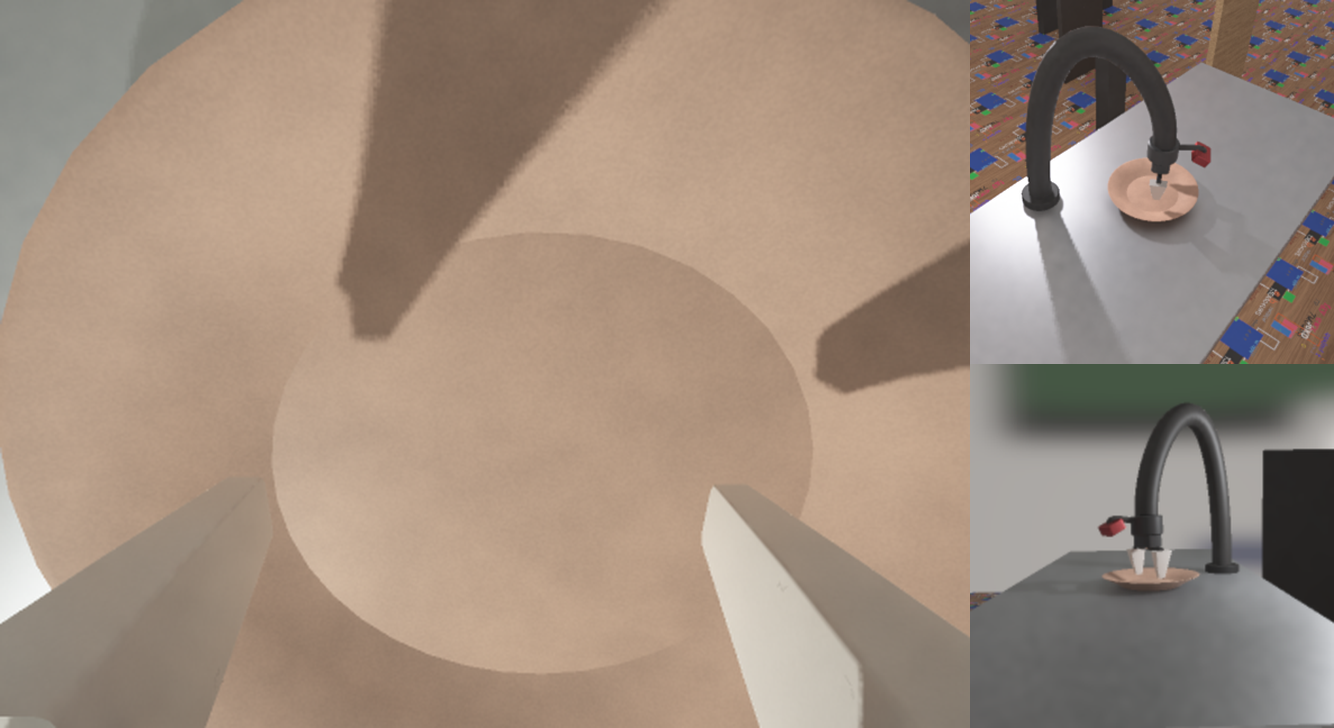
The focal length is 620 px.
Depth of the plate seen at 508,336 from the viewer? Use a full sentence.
The camera sees the plate seen at 508,336 at a depth of 5.1 inches.
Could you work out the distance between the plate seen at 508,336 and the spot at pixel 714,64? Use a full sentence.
The vector from the plate seen at 508,336 to the spot at pixel 714,64 has a length of 2.4 inches.
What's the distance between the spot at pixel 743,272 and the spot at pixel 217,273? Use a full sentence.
Between the spot at pixel 743,272 and the spot at pixel 217,273, the distance is 4.0 inches.
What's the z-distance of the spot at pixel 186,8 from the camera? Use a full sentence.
From the lens, the spot at pixel 186,8 is about 4.3 inches away.
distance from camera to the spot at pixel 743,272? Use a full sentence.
The distance from the camera to the spot at pixel 743,272 is 4.7 inches.
